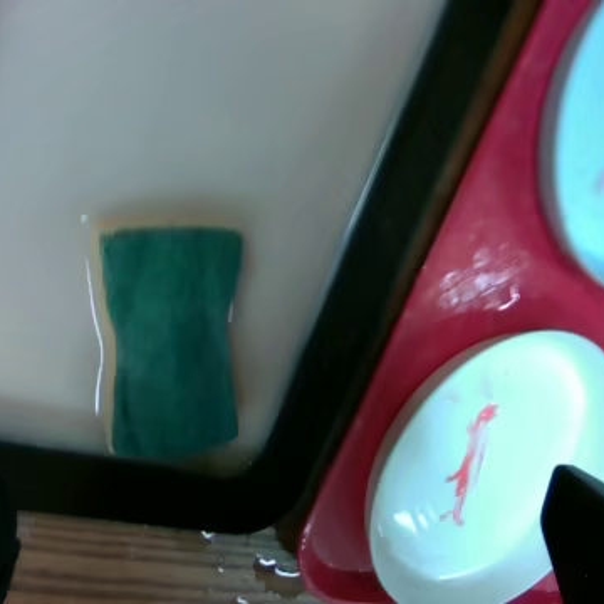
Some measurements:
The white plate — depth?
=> 33.2 cm
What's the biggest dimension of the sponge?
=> 10.2 cm
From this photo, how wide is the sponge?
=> 5.4 cm
